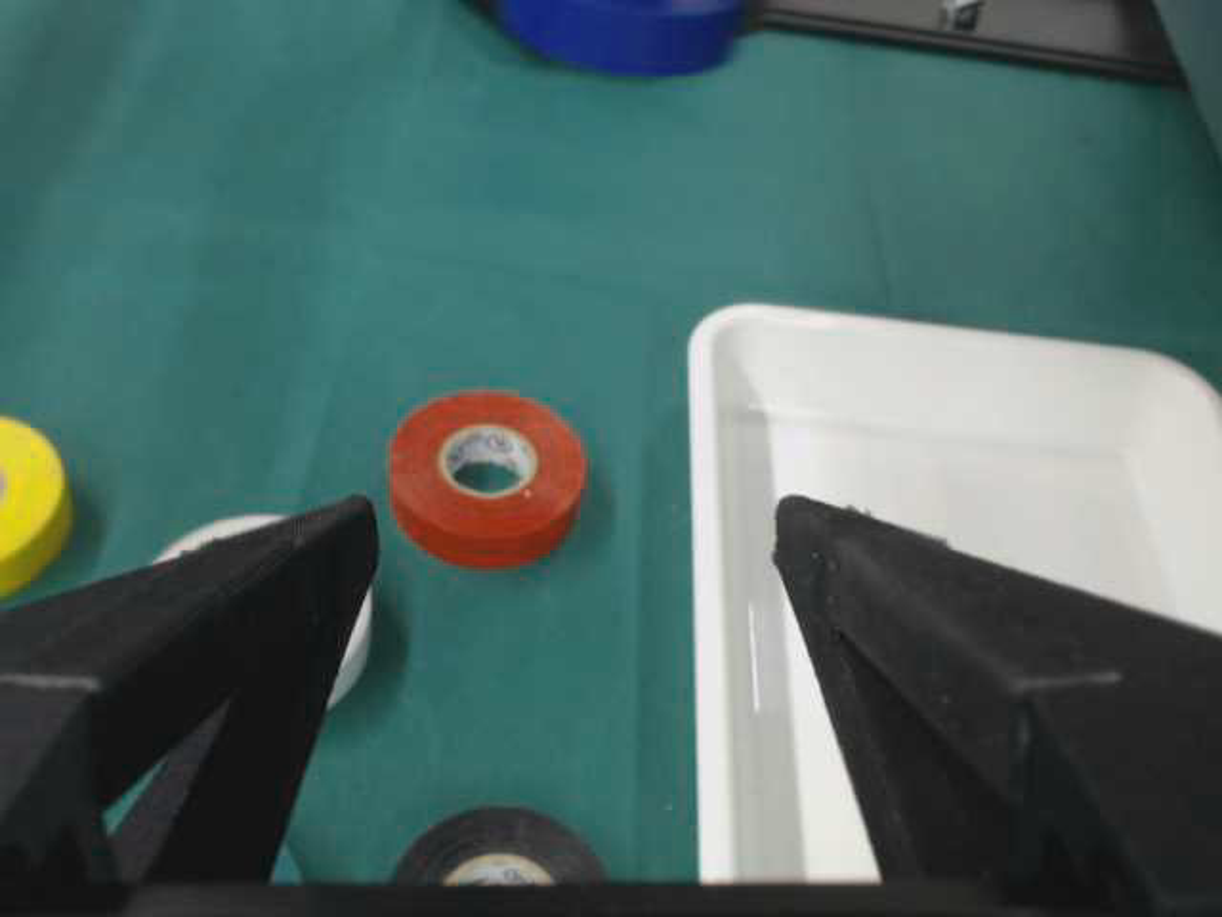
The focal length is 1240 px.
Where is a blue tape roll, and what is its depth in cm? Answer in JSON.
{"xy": [617, 37], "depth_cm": 65.4}
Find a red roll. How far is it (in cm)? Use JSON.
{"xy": [468, 526], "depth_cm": 43.4}
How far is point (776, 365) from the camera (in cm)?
50.2
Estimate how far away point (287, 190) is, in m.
0.572
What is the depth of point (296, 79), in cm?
63.4
